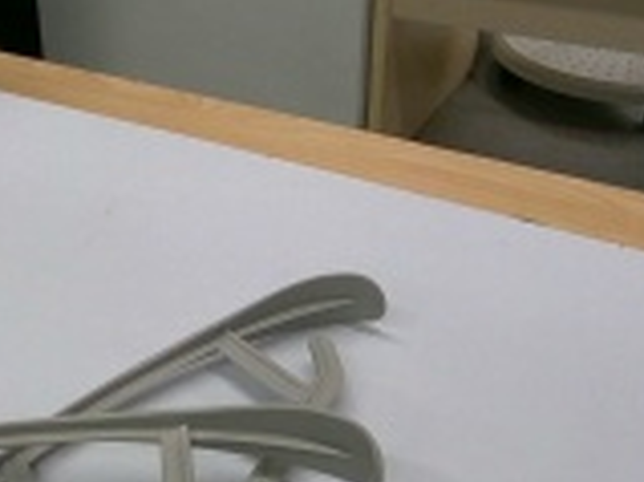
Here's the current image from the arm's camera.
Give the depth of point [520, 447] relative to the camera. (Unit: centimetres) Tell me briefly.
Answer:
Looks like 34.2cm.
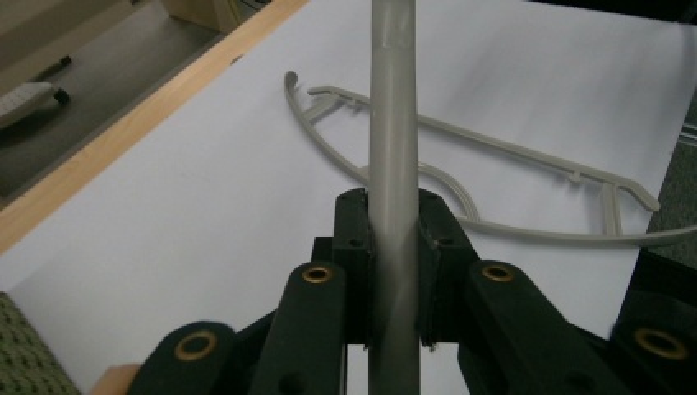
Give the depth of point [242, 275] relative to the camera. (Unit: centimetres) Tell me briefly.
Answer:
Looks like 30.7cm.
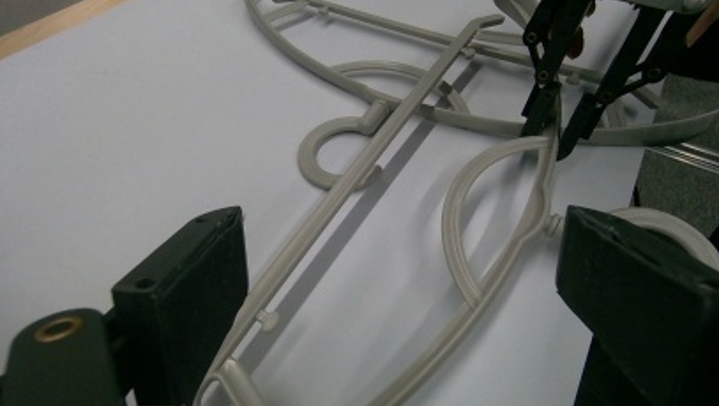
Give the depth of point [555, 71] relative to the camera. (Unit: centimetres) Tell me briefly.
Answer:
Looks like 21.2cm.
